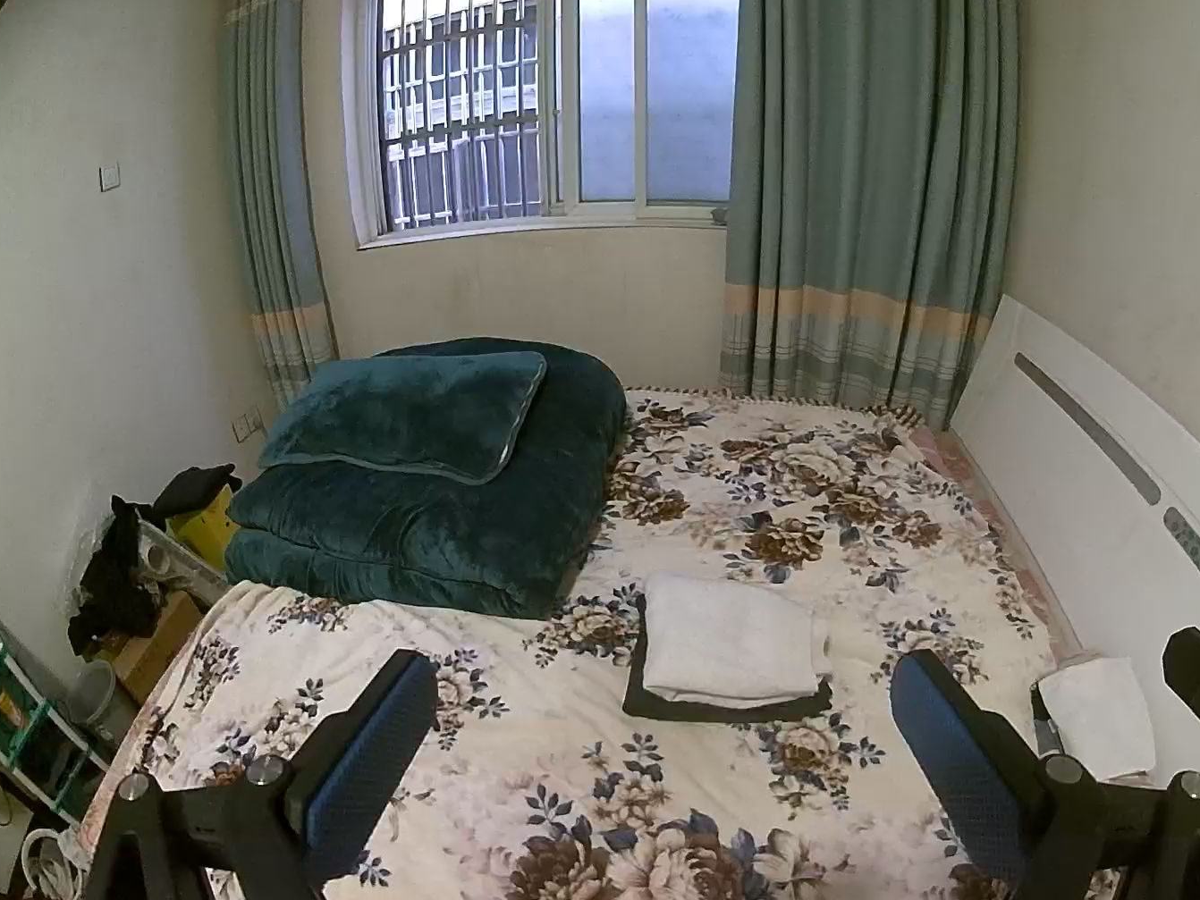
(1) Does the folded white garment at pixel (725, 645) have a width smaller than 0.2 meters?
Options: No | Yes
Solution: No
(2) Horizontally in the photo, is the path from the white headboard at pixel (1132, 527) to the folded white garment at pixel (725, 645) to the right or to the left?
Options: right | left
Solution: left
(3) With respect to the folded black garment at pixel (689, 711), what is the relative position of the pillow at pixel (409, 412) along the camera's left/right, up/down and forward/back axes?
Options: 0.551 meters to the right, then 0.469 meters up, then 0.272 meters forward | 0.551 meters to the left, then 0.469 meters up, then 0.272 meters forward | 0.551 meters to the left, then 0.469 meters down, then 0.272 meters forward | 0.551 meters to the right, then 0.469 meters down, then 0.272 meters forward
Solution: 0.551 meters to the left, then 0.469 meters up, then 0.272 meters forward
